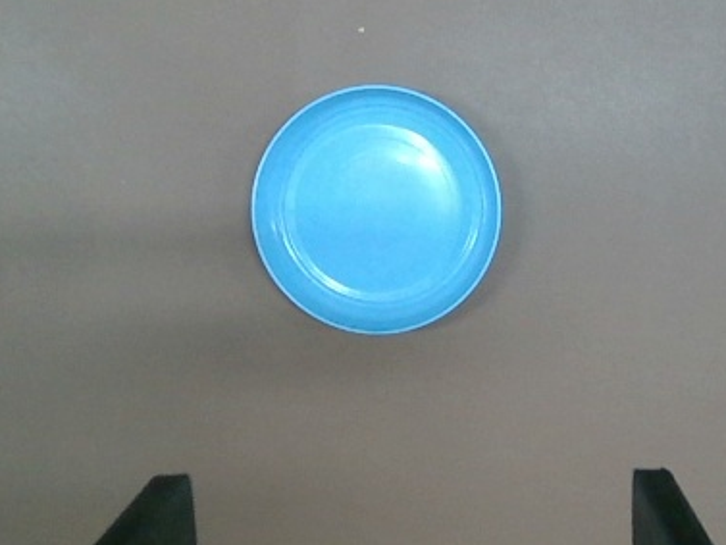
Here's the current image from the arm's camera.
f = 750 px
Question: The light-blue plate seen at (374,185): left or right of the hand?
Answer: The answer is left.

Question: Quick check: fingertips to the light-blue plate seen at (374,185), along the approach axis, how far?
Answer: Looks like 44.2 cm.

